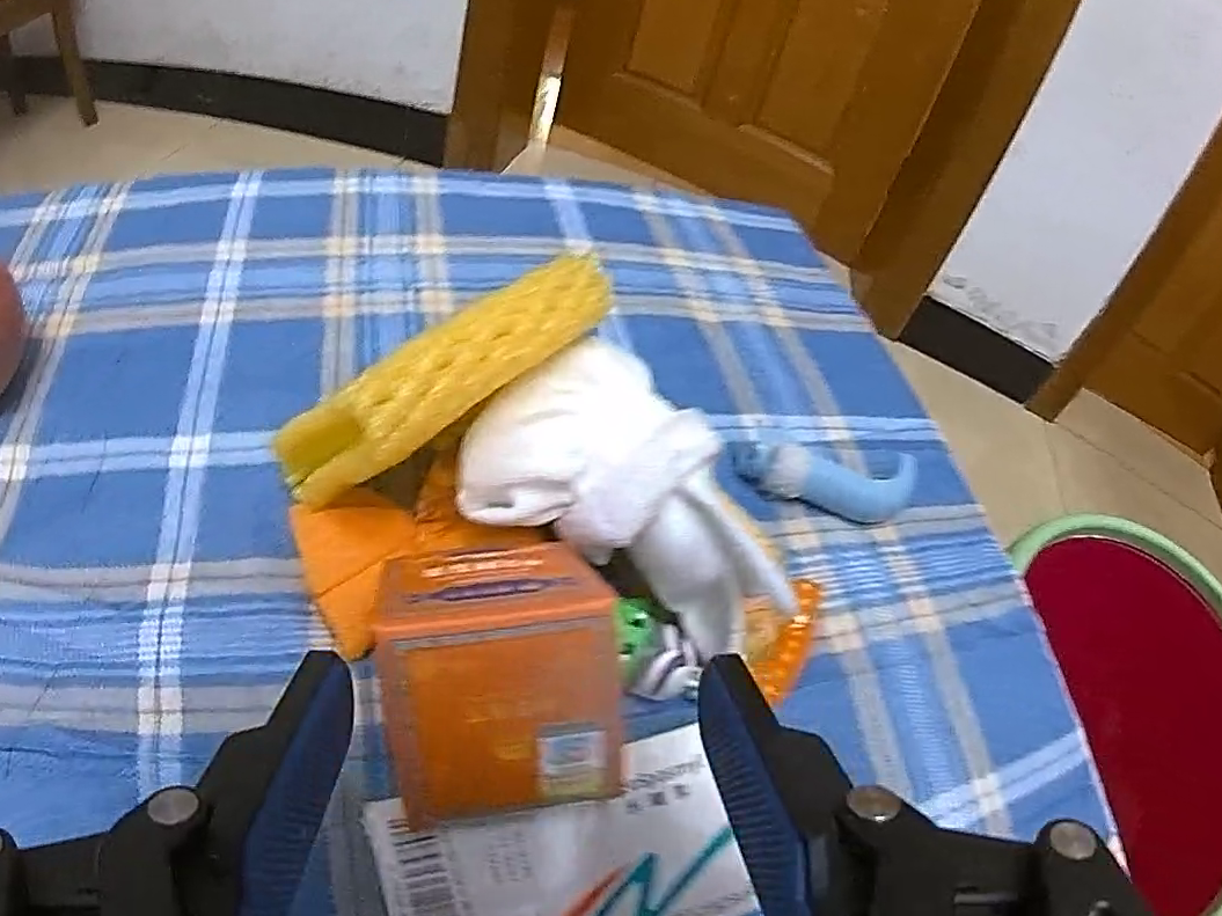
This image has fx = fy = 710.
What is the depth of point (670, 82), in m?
1.369
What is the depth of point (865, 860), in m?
0.068
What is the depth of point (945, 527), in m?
0.246
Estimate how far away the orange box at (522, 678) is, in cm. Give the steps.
True size ≈ 4.3 cm
Edge pixels: (382, 696), (618, 666)
Apparent size = √((618 − 382)² + (696 − 666)²) = 238 px
Distance = focal length × true size / apparent size = 710 × 4.3 / 238 = 12.8 cm
